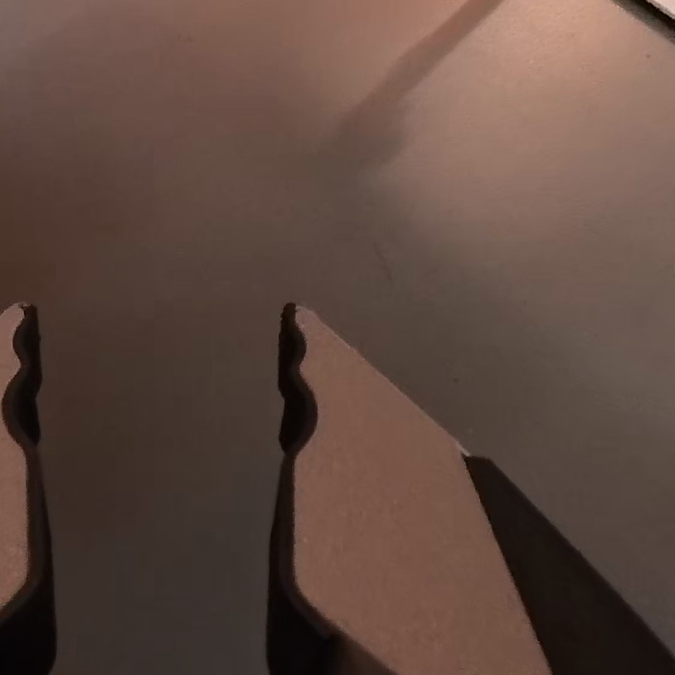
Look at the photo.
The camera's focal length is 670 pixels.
Is the spot at [442, 38] less than 10 centimetres out from the lens?

Nope

How far apart, point to point, are the spot at [362, 53] and the spot at [223, 492]?

Roughly 15.2 centimetres

Where along the depth axis is the spot at [388, 136], counting from the camera?

Roughly 21.9 centimetres

camera to the spot at [362, 53] distance pls

Roughly 23.2 centimetres

how far between the spot at [388, 136] and the spot at [561, 382]

Roughly 8.8 centimetres

Okay, the spot at [126, 440] versus the spot at [561, 70]: which one's closer to the camera?

The spot at [126, 440]

Distance of the spot at [126, 440] relative to the spot at [561, 70]?

Roughly 18.6 centimetres

Which one is more distant from the lens: the spot at [561, 382] or the spot at [223, 492]?

The spot at [561, 382]

